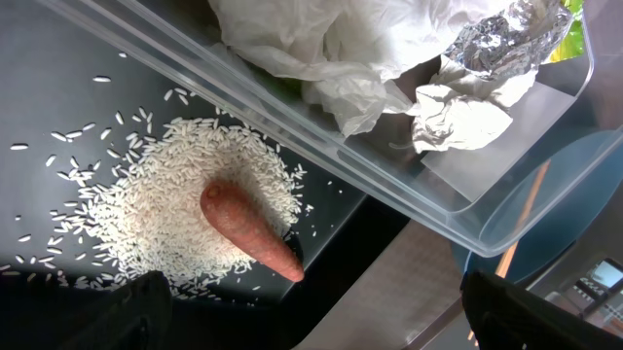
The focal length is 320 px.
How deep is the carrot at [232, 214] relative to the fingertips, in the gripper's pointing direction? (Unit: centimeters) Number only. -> 8.2
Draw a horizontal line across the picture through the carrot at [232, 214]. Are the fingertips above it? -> no
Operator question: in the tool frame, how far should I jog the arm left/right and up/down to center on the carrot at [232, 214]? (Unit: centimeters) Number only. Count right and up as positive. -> [-4.6, -2.8]
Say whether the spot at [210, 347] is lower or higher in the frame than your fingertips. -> lower
